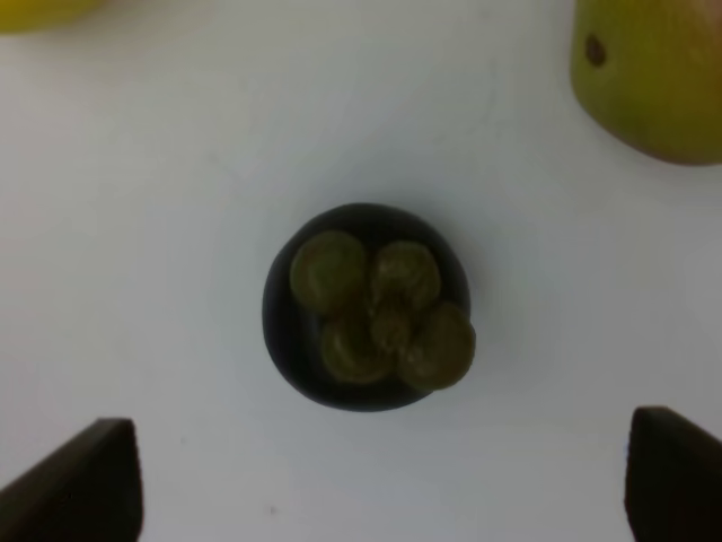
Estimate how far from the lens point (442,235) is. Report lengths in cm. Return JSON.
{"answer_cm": 23.5}
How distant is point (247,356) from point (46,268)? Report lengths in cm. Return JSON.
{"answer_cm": 7.6}
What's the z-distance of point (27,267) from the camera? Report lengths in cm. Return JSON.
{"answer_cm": 24.0}
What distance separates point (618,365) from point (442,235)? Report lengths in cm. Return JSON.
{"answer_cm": 7.9}
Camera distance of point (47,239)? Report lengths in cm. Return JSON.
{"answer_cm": 23.8}
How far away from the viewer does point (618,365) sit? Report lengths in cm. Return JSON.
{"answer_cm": 24.5}
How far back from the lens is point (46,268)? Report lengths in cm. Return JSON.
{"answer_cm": 24.0}
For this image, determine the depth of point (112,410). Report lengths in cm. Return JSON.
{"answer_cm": 25.0}
